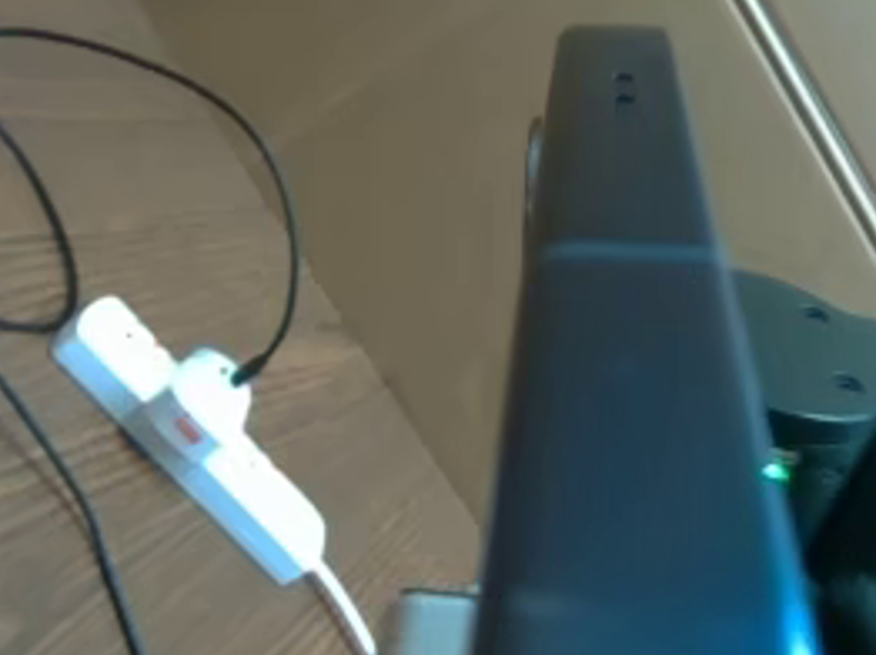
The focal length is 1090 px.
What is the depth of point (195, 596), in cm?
61.3
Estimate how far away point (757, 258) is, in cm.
91.7
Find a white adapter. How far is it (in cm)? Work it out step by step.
Pixel: (175, 402)
Edge pixels: (88, 305), (322, 539)
Size in the image = sqrt((322 - 88)^2 + (539 - 305)^2) = 331 px
Physical size ≈ 20.1 cm
Distance from the camera = focal length * physical size / size in the image = 1090 * 20.1 / 331 = 66.2 cm
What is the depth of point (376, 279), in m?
0.986
